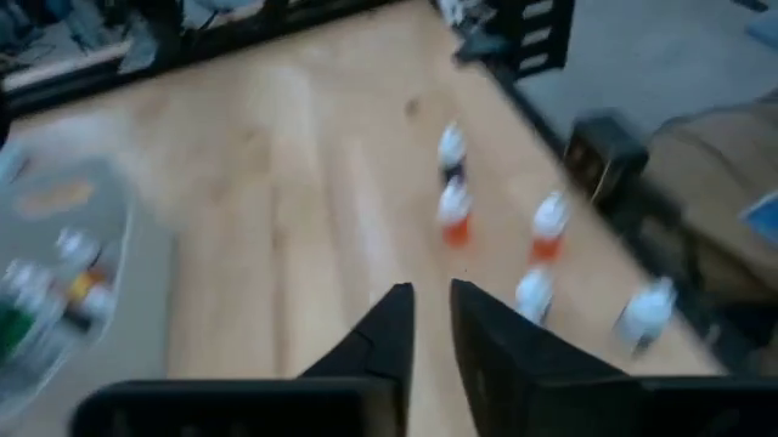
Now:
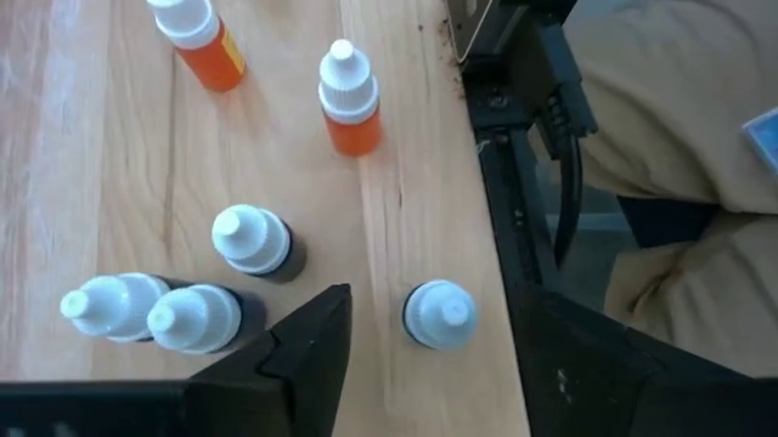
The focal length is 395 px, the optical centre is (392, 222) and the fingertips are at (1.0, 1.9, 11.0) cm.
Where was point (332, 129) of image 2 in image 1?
[536, 246]
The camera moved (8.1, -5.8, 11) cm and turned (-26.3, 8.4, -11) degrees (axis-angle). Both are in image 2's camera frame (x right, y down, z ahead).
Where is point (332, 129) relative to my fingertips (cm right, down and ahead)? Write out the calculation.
Same point in image 1: (536, 246)
Lens distortion: small
Corrected for the turn = (536, 246) rotated by (26.3, -8.4, 11) degrees = (490, 83)
Disparity in x = 490 − 332 = 158 px
Pixels from centre = 490 − 392 = 98 px
Depth = (focal length × move right − pixels from centre × move ahead) / disparity = (395 × 8.1 − 98 × 11) / 158 = (3199.5 − 1078) / 158 = 2121.5 / 158 = 13.4 cm
Right of the camera = (x − centre x) × depth / focal length = (332 − 392) × 13.4 / 395 = -2.0 cm
Down from the camera = (y − centre y) × depth / focal length = (129 − 222) × 13.4 / 395 = -3.2 cm
From the fingertips = (right, down, depth) − fingertips = (-2.0, -3.2, 13.4) − (1.0, 1.9, 11.0) = (-3.0, -5.1, 2.4) cm
If I closed now, would that point be between the fingertips? no
